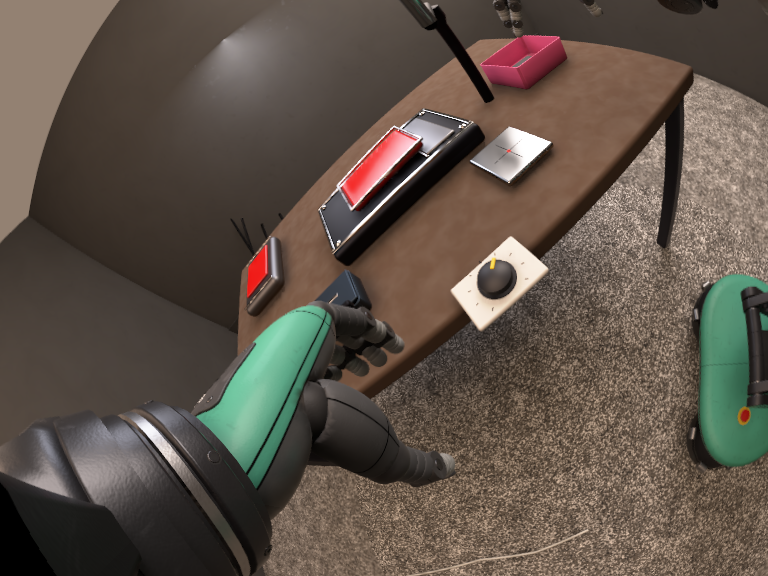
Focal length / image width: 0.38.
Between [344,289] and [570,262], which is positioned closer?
[344,289]

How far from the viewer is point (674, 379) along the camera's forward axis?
0.588m

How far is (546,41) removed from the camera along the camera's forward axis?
19.89 inches

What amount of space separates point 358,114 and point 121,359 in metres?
2.646

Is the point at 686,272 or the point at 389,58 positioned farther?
the point at 389,58

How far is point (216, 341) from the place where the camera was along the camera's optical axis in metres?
2.550

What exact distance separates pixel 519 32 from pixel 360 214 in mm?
492

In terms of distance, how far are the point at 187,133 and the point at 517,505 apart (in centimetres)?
280.4

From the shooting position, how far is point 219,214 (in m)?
2.057

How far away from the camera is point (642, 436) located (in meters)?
0.591

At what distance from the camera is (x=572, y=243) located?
41.85 inches

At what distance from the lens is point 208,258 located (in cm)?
225.1

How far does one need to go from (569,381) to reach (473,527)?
0.658 m

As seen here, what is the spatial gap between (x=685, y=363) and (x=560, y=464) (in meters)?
0.566

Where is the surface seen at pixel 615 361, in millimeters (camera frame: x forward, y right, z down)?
(770, 812, 258)

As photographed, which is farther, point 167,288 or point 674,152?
point 167,288

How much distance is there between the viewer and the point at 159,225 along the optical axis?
1.881 metres

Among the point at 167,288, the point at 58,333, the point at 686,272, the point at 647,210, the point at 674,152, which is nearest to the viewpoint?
the point at 674,152

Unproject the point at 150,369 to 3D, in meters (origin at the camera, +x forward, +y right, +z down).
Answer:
(1.726, -1.858, 0.649)

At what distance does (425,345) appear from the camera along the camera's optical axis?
456 mm

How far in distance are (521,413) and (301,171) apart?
2.150 m

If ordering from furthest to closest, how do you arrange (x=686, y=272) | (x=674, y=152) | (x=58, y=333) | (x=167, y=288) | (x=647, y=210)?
1. (x=167, y=288)
2. (x=58, y=333)
3. (x=647, y=210)
4. (x=686, y=272)
5. (x=674, y=152)

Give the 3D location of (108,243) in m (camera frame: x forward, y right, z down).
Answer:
(1.731, -2.442, -0.394)
